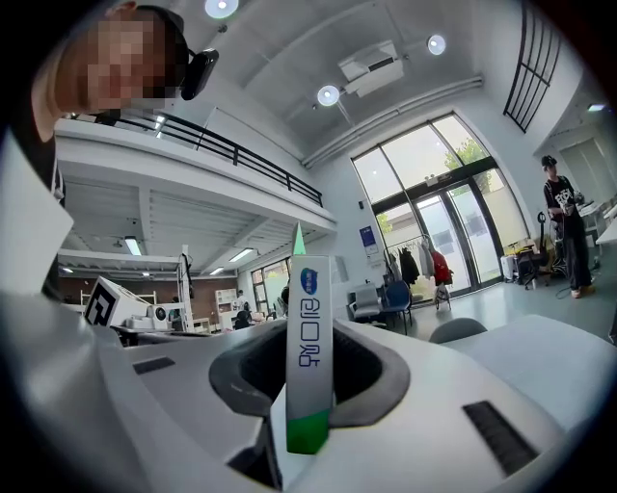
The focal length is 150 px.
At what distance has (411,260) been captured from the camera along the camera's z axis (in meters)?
2.743

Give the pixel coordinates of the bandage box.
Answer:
[310,319]

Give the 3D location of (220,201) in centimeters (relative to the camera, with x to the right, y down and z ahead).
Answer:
(-120.9, -61.8, 172.2)

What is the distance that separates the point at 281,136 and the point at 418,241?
4.528 metres

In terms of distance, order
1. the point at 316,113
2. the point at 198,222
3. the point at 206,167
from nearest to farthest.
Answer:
the point at 206,167, the point at 198,222, the point at 316,113

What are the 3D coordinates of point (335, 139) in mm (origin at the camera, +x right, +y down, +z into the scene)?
(686, -3085, 3545)

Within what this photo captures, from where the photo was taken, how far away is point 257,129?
9.871 ft

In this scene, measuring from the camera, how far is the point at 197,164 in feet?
4.360

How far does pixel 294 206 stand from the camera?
268.9cm

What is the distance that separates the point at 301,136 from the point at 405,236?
4278 millimetres

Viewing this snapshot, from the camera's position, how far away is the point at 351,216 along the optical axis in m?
3.615

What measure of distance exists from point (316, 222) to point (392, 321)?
2570mm

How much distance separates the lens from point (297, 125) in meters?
3.660

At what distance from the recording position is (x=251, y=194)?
195.9 centimetres

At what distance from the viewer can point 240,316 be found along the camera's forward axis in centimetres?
198.0

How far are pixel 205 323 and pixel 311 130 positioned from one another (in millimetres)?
7864

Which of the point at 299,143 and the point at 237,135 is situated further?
the point at 299,143

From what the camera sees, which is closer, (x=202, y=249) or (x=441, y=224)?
(x=441, y=224)
